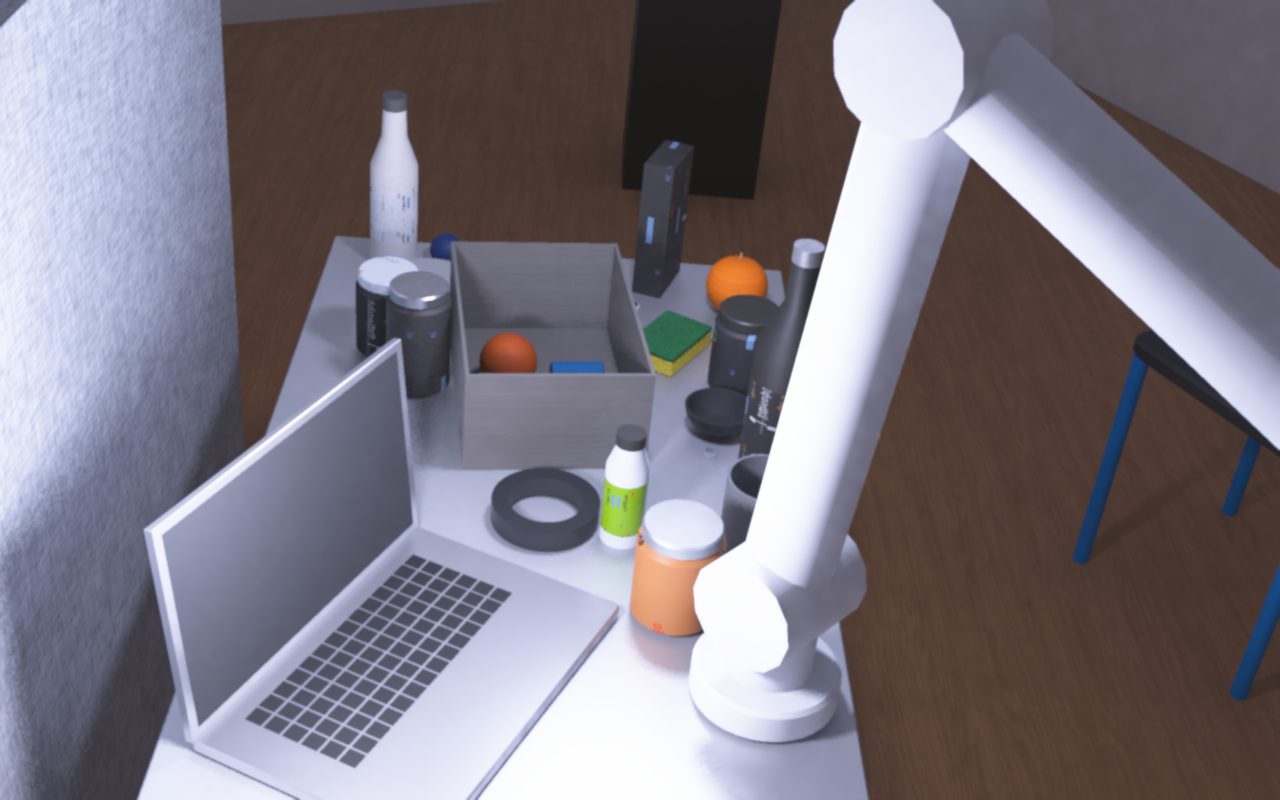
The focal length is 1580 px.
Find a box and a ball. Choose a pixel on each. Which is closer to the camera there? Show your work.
Box: pixel (662, 218), depth: about 199.1 cm
Ball: pixel (508, 355), depth: about 178.6 cm
Compare the depths: 178.6 < 199.1
Answer: ball
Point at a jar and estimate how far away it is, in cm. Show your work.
Location: (737, 340)
Edge pixels: (720, 387), (753, 295)
Size in pixels = sqrt((753 - 720)^2 + (387 - 295)^2) = 98 px
True size: about 11.3 cm
Distance from the camera = focal length * true size / size in pixels = 1580 * 11.3 / 98 = 182.2 cm
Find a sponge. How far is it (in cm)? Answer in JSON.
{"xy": [675, 341], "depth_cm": 191.1}
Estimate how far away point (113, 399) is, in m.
1.62
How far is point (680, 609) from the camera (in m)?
1.47
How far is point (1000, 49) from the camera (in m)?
1.03
